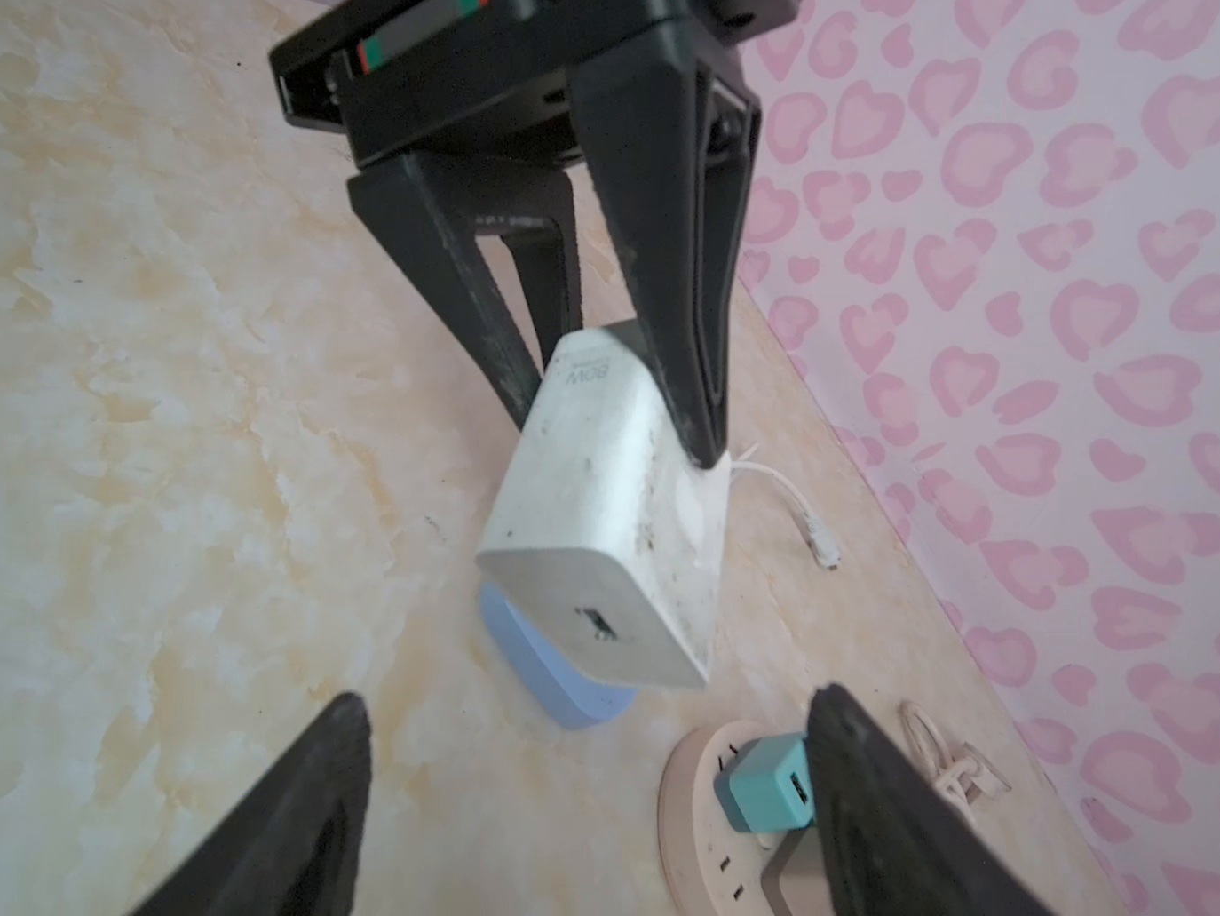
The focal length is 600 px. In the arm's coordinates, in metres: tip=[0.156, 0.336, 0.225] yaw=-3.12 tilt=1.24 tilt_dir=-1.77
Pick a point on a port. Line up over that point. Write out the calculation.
Port: pixel (596, 620)
Going straight down, the gripper lands at: (283, 850)
Error right in the picture ≈ 0.005 m
Error up in the picture ≈ 0.018 m
Picture right, in the arm's axes = (cos(yaw), sin(yaw)) = (cos(-3.12), sin(-3.12)) = (-1.000, -0.022)
Picture up, in the arm's axes = (-sin(yaw), cos(yaw)) = (0.022, -1.000)
Move = error right × picture right + error up × picture up = 0.005 × (-1.000, -0.022) + 0.018 × (0.022, -1.000) = (-0.005, -0.018) m
Target = tip + move = (0.156, 0.336) + (-0.005, -0.018) = (0.151, 0.318) m
Distance to move = √((-0.005)² + (-0.018)²) = 0.019 m
Lined up before the move (within 0.02 m)? 0.019 < 0.02, so yes
